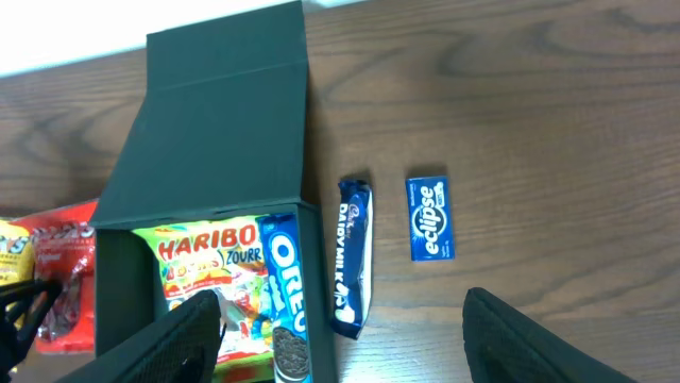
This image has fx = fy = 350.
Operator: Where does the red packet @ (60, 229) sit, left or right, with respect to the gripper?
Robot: left
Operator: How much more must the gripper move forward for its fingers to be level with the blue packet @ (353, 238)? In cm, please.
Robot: 20.7
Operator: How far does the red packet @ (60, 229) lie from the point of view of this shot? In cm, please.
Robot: 37.0
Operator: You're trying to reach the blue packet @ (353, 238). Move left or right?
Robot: right
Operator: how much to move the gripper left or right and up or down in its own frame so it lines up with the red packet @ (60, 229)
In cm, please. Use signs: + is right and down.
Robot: [-30.1, 12.1]
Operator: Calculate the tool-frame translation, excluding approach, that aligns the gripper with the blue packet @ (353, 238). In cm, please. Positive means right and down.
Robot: [1.4, 10.7]
